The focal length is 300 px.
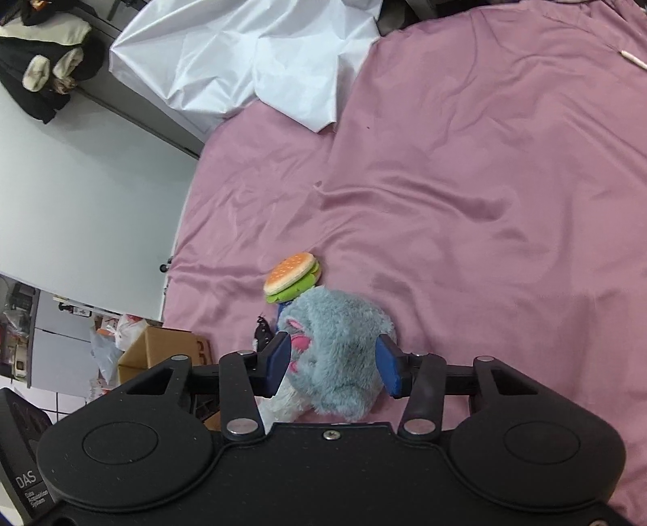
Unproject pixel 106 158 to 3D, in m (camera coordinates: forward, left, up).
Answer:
(1.085, 1.075, 0.518)

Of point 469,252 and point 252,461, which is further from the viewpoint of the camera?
point 469,252

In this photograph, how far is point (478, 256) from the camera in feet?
0.665

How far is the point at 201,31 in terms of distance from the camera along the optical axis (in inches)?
19.58

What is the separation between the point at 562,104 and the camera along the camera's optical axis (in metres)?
0.185

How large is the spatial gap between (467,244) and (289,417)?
209mm

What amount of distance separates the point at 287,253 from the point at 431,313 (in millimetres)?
179

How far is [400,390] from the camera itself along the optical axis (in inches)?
3.68

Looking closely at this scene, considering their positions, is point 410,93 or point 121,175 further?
point 121,175

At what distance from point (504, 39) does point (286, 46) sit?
1.287ft

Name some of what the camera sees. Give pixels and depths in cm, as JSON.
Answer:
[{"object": "burger", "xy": [291, 277], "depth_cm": 27.5}, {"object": "grey-blue plush", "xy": [340, 352], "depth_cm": 18.8}]

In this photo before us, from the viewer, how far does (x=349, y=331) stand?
0.191 metres

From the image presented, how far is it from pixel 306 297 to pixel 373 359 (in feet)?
0.213

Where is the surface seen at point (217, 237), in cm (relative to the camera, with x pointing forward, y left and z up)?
(43.7, 17.3, 4.5)

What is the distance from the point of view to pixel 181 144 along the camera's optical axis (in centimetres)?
139.7

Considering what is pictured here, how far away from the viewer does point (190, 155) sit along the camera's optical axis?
58.35 inches

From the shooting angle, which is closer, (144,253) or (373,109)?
(373,109)

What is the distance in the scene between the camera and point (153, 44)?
1.522ft
